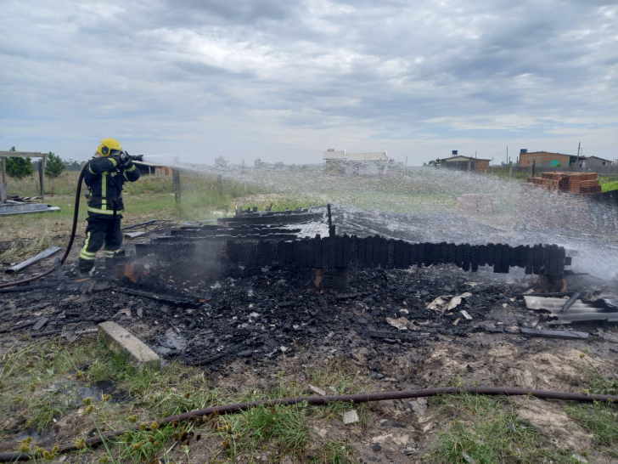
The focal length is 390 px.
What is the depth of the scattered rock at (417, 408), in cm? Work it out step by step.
Edges: (418, 397), (418, 417)
True size ≈ 16.3 cm
Size in pixels = 417 - 397 = 20 px
Depth = focal length * true size / size in pixels = 390 * 16.3 / 20 = 317.9 cm
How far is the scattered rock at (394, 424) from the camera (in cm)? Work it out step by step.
Edges: (379, 423), (406, 424)
True size ≈ 20.5 cm
Size in pixels = sqrt((406 - 379)^2 + (424 - 423)^2) = 27 px
Depth = focal length * true size / size in pixels = 390 * 20.5 / 27 = 296.1 cm
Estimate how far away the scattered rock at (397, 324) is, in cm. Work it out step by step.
Edges: (386, 321), (408, 322)
True size ≈ 28.2 cm
Size in pixels = sqrt((408 - 386)^2 + (322 - 321)^2) = 22 px
Depth = focal length * true size / size in pixels = 390 * 28.2 / 22 = 499.9 cm
